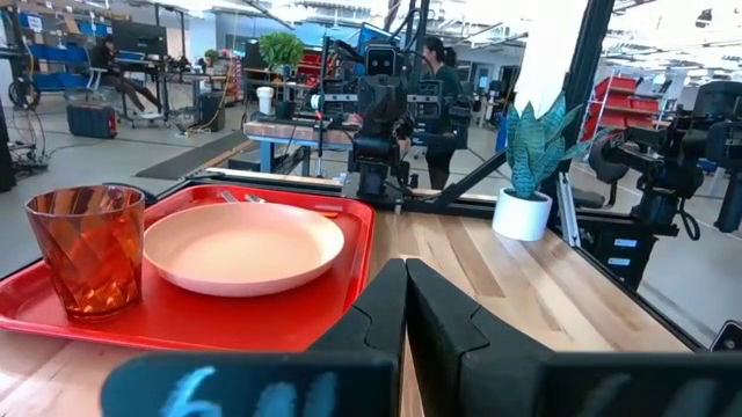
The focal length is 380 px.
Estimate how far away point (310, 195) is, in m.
0.72
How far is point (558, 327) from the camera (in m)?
0.43
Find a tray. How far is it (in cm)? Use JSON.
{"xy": [183, 320], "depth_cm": 36.9}
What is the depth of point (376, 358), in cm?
3.5
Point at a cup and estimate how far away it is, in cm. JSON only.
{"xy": [86, 219], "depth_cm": 32.1}
